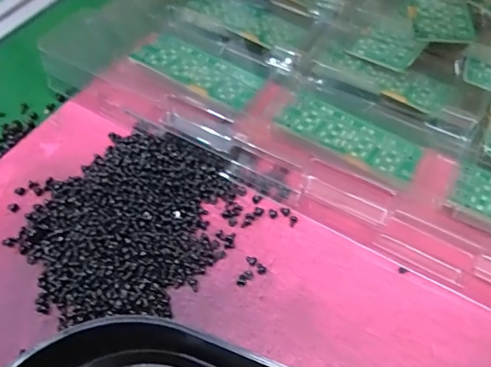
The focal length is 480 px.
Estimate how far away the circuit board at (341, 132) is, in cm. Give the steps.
Edges: (287, 107), (416, 165)
True size ≈ 9.3 cm
Size in the image = √((416 - 287)² + (165 - 107)²) = 141 px
Distance from the camera = focal length · true size / size in the image = 480 · 9.3 / 141 = 31.7 cm
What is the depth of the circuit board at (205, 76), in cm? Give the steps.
Edges: (142, 45), (252, 97)
True size ≈ 8.7 cm
Size in the image = √((252 - 142)² + (97 - 45)²) = 122 px
Distance from the camera = focal length · true size / size in the image = 480 · 8.7 / 122 = 34.2 cm
